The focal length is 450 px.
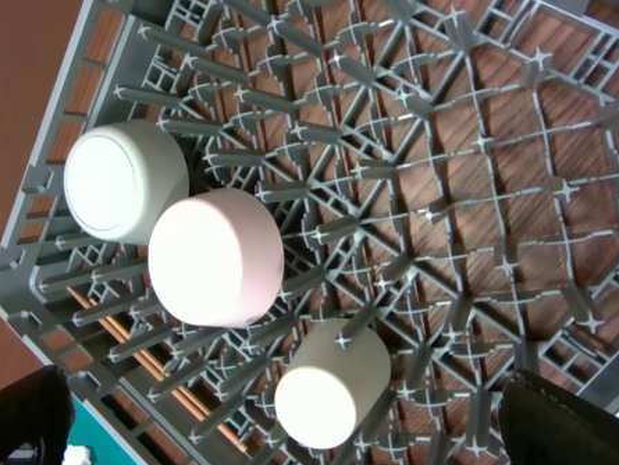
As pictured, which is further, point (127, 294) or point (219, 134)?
point (127, 294)

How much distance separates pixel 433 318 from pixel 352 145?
0.506 ft

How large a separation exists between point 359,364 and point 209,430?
0.523ft

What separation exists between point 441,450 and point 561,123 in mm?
265

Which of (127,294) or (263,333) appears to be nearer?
(263,333)

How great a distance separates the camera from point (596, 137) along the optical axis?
314 millimetres

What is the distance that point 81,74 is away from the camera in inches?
15.04

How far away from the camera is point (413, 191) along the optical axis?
0.364 metres

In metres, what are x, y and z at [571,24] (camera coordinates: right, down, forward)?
(0.176, -0.140, 0.310)

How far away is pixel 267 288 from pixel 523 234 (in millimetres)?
193

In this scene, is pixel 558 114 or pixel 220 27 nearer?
pixel 558 114

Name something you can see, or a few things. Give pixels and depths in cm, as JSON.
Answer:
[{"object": "grey dish rack", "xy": [511, 187], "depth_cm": 33.8}]

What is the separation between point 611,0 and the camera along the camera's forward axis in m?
0.298

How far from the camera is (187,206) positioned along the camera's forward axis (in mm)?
343

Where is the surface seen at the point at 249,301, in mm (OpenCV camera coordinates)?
(-45, 52, 338)

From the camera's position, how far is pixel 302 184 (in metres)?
0.388

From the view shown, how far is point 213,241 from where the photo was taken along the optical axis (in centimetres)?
33.4

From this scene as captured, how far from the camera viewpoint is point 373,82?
35.8 cm
